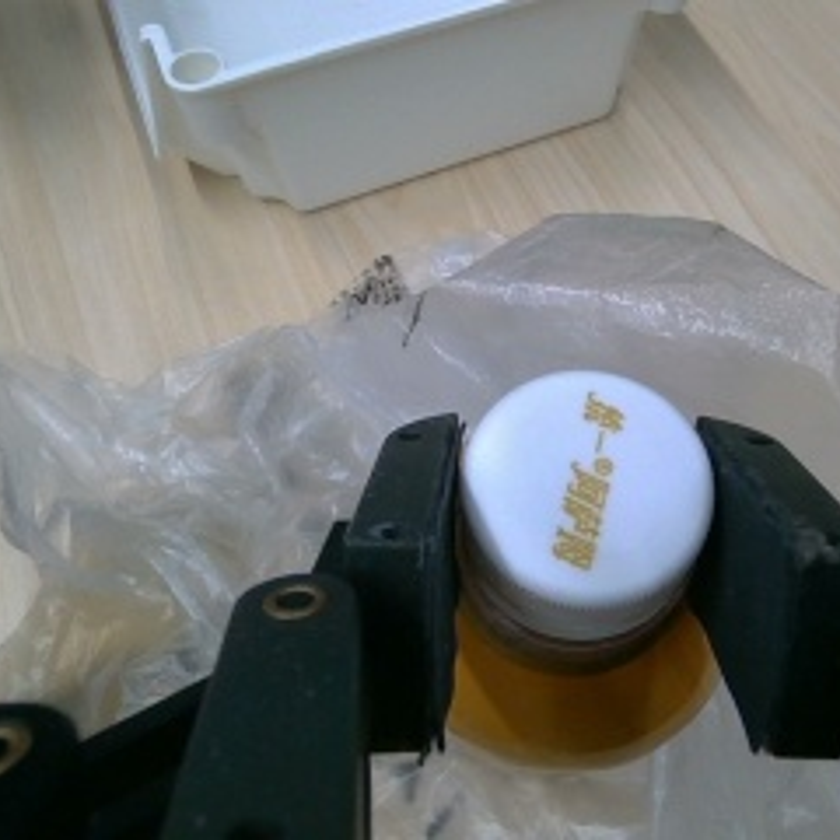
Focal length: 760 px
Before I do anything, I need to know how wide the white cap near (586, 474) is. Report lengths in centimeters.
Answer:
2.4 cm
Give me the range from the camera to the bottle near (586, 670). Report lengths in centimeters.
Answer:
8.7 cm
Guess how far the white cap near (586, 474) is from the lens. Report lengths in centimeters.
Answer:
7.1 cm
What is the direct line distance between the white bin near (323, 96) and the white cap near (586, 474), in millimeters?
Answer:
231 mm
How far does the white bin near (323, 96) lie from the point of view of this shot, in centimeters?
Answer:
25.9 cm
